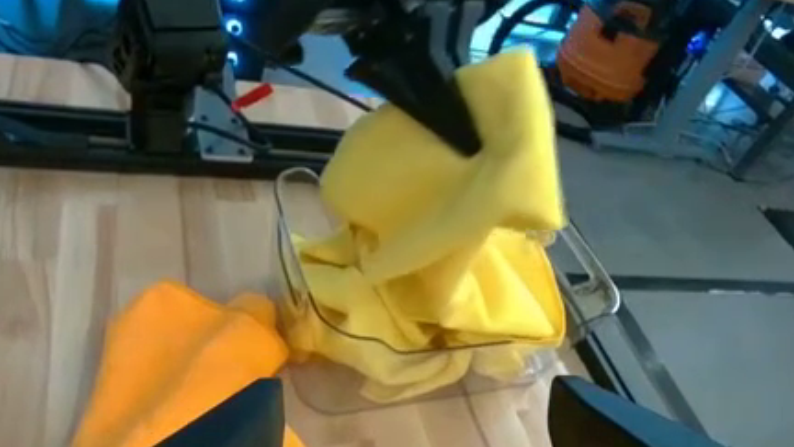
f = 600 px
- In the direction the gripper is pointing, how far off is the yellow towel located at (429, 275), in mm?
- That'd be 277mm.
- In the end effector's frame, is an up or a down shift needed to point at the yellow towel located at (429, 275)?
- Go down.
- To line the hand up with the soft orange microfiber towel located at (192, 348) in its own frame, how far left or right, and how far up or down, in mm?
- Go 137mm to the left and 116mm down.
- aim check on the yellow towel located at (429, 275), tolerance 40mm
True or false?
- False
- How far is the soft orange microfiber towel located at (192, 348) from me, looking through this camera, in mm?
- 411mm.
